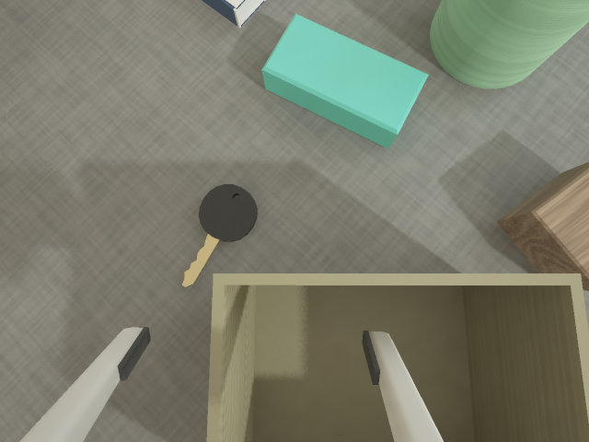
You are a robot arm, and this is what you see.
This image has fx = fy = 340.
- i need the depth for the bin near <440, 335>
[cm] Number only.
= 14.4
- what is distance of the key near <222, 223> to the camera
[cm] Number only.
= 15.4
- Please compute the straight-line distance between the bin near <440, 335> and the key near <222, 223>. [cm] Number only.
= 10.7
- How far into the scene is point <437, 81>, counting from the camera? [cm] Number only.
= 16.7
- the depth at the block near <342, 80>? [cm] Number only.
= 14.8
